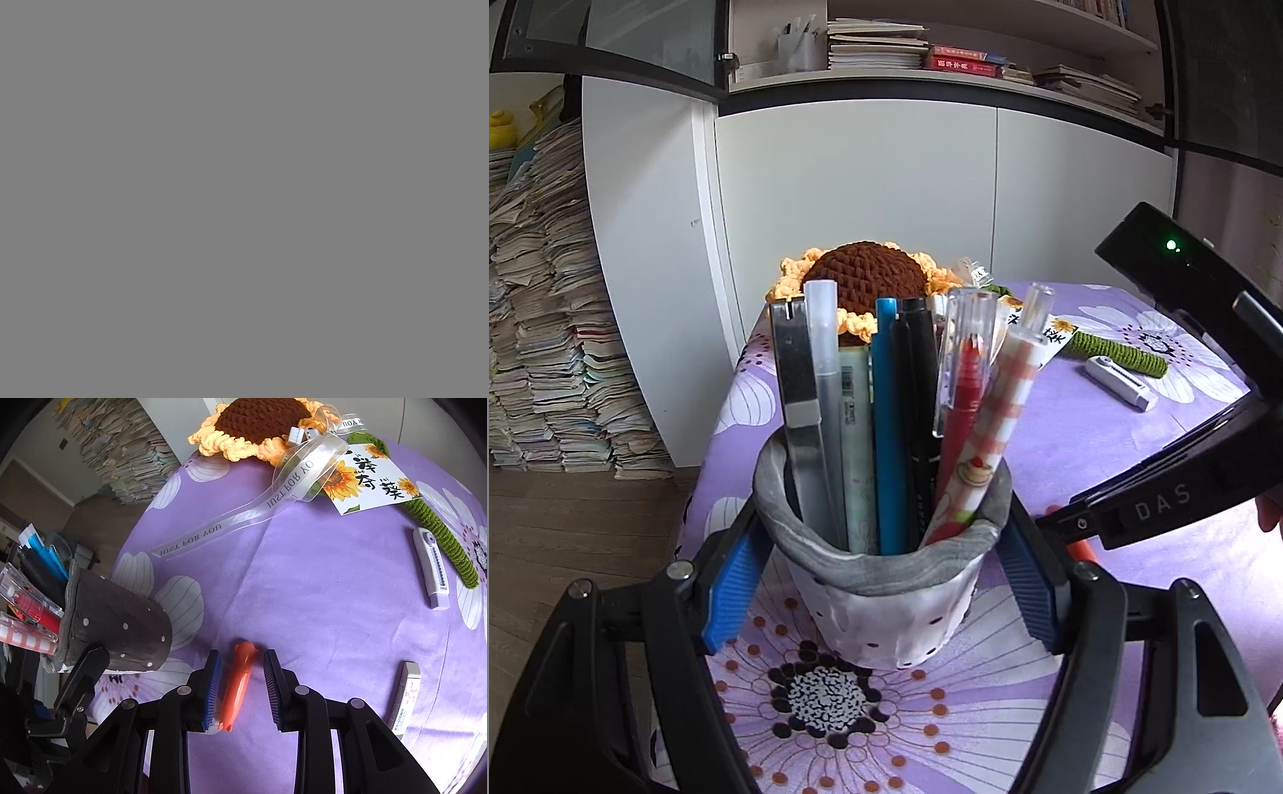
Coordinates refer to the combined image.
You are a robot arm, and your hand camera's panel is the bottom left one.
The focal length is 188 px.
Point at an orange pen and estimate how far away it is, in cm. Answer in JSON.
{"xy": [237, 687], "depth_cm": 11.8}
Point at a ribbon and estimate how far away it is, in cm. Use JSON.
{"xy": [243, 517], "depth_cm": 16.4}
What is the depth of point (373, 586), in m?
0.118
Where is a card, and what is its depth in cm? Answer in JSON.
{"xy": [374, 479], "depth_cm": 10.9}
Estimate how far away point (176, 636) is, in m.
0.149
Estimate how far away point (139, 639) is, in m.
0.112
